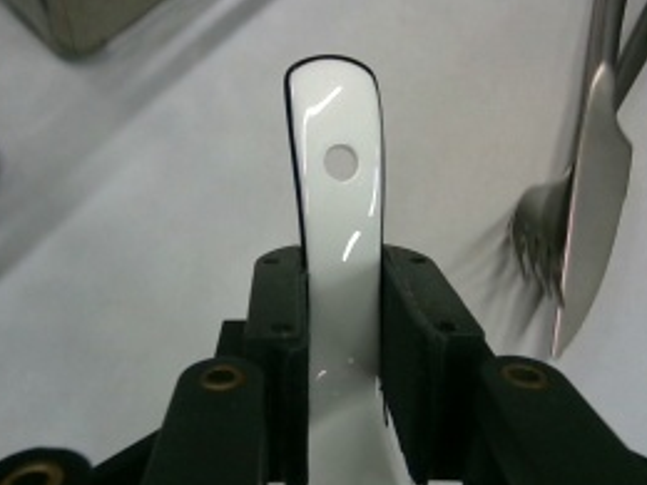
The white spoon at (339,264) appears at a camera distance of 0.087 m.
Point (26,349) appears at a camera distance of 0.148 m.
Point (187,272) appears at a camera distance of 0.168 m.
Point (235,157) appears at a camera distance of 0.183 m.
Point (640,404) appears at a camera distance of 0.204 m.
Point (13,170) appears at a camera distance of 0.160 m.
